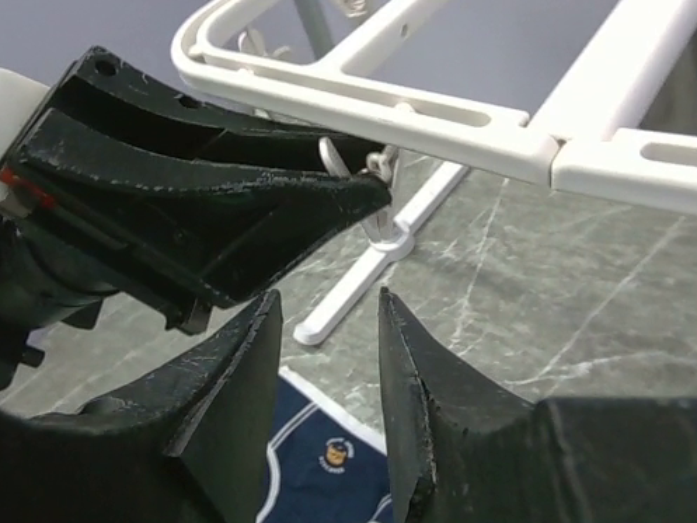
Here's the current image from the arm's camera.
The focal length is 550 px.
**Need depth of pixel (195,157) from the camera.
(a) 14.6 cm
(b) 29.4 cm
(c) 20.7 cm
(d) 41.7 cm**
c

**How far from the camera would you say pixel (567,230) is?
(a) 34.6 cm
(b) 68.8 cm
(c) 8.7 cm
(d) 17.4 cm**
b

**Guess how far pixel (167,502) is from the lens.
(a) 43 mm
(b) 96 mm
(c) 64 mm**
c

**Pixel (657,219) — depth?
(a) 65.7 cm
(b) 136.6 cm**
a

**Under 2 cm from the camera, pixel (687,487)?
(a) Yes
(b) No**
b

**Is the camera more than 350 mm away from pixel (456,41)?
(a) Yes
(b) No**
a

